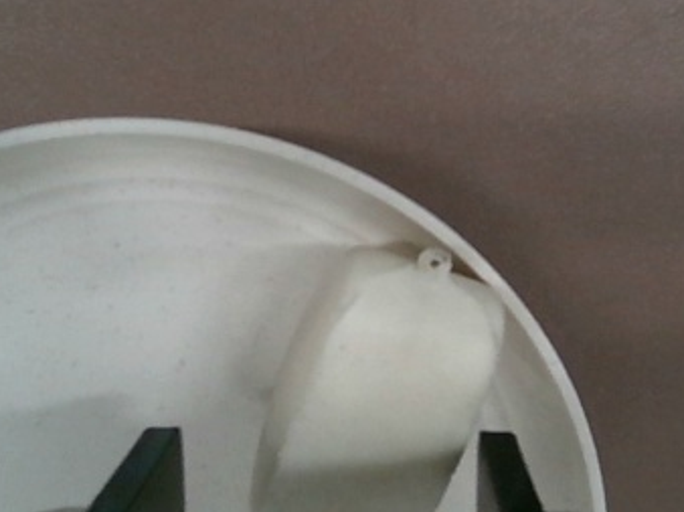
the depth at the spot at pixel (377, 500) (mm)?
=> 145 millimeters
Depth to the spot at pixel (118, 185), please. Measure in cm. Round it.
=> 17 centimeters
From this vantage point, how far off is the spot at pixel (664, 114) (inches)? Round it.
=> 7 inches
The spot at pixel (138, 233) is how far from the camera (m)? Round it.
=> 0.17 meters
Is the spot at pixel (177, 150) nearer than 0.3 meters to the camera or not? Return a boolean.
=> true
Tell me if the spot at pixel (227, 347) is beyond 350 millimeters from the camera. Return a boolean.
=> false
